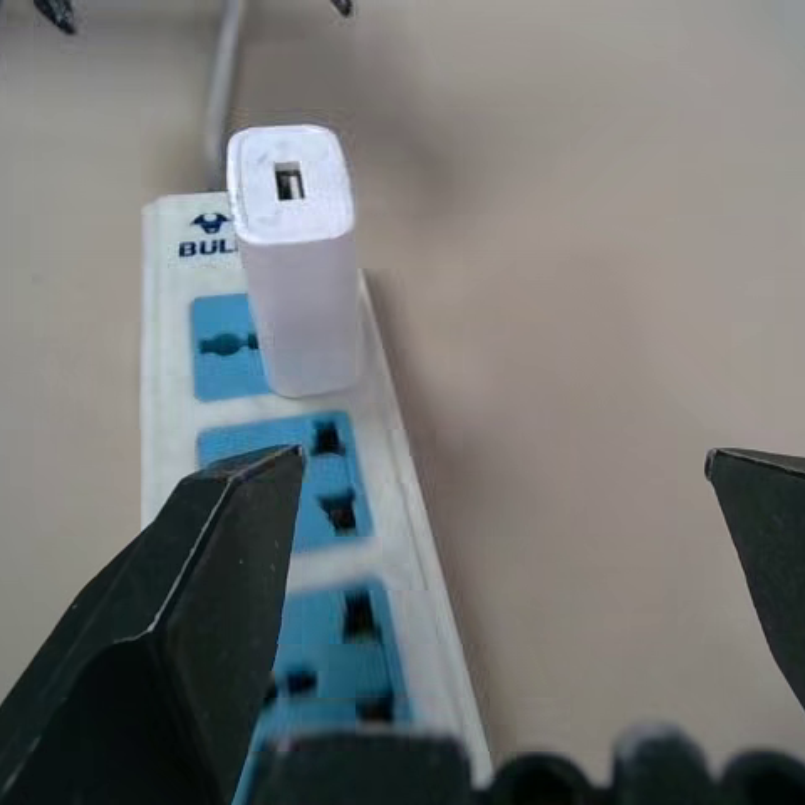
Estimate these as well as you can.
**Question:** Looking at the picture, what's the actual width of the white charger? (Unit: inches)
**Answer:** 0.9 inches

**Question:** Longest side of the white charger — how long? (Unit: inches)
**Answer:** 2.6 inches

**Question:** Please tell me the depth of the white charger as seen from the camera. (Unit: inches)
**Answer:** 5.5 inches

